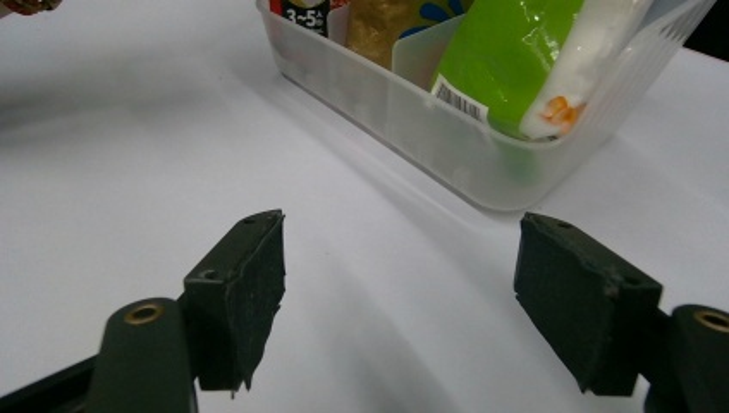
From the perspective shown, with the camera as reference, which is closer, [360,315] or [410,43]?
[360,315]

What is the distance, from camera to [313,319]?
0.150 meters

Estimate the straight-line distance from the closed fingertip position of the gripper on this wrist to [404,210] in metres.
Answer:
0.077

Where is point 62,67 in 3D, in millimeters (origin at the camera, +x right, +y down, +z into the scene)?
(-244, -112, 301)

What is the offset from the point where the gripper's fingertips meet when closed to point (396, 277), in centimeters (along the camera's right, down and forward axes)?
(0.5, 2.4, 5.0)

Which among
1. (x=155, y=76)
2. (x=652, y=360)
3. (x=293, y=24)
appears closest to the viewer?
(x=652, y=360)

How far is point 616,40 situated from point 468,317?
112 mm

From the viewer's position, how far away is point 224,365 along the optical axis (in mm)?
67

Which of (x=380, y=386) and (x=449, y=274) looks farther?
(x=449, y=274)

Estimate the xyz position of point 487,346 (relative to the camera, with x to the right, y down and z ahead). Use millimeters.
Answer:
(47, 53, 141)

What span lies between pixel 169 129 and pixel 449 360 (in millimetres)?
215

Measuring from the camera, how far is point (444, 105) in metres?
0.159

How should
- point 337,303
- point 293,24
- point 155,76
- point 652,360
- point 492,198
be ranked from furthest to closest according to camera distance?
point 155,76, point 293,24, point 492,198, point 337,303, point 652,360

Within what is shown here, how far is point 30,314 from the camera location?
0.155 m

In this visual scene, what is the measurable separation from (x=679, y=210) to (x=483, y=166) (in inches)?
4.36

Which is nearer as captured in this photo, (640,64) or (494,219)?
(640,64)

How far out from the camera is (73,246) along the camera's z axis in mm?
178

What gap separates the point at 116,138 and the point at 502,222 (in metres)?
0.237

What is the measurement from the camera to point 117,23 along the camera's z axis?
36.1 centimetres

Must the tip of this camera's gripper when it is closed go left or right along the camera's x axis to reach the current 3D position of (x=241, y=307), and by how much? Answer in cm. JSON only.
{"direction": "left", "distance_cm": 3.1}

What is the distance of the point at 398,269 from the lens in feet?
0.542

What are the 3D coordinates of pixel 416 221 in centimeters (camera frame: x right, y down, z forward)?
(2.6, 0.7, 18.3)

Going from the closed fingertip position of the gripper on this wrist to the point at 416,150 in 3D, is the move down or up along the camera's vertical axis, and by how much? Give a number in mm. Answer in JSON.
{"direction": "up", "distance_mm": 35}

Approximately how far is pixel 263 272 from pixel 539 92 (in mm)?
110

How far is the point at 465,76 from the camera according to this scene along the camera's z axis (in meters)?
0.148

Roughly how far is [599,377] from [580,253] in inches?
0.95

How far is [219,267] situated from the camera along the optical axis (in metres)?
0.068
